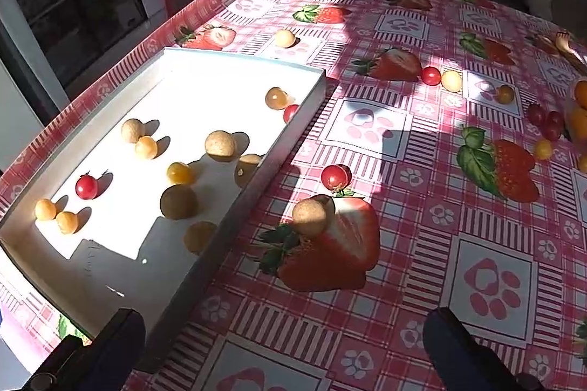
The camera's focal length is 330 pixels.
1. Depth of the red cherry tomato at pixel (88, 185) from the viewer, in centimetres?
Roughly 25.6 centimetres.
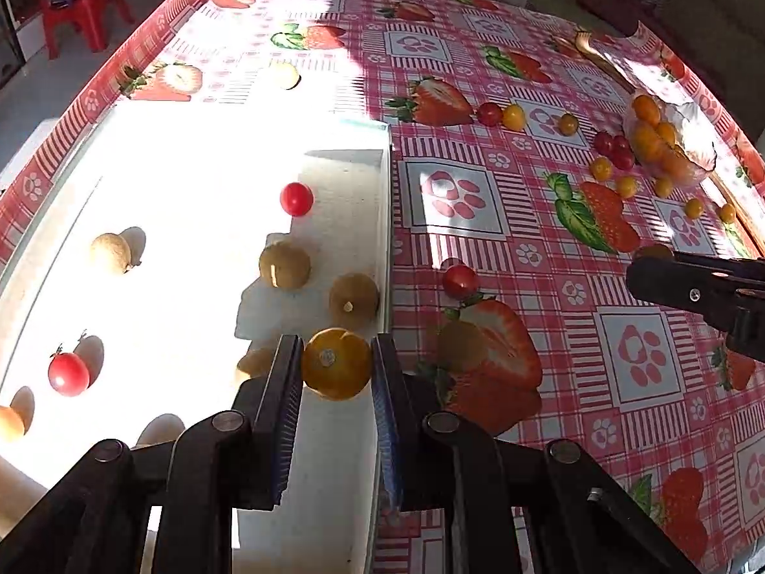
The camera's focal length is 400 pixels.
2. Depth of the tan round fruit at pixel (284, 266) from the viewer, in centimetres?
Roughly 20.1 centimetres.
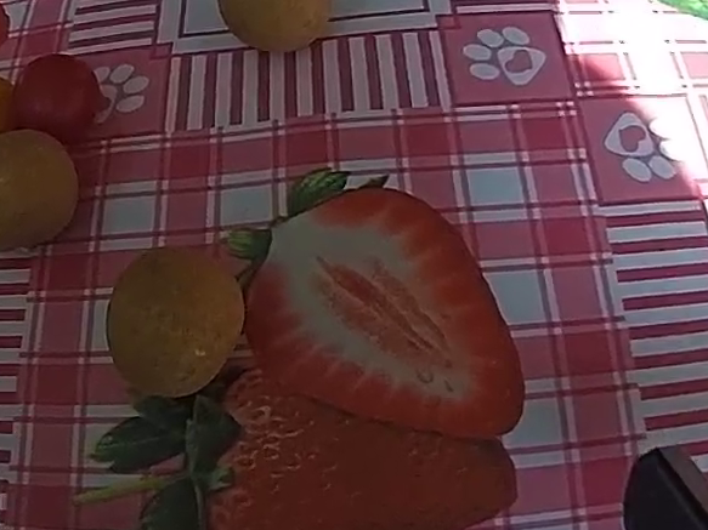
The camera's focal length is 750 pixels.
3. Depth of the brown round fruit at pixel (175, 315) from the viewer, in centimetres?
Roughly 13.2 centimetres.
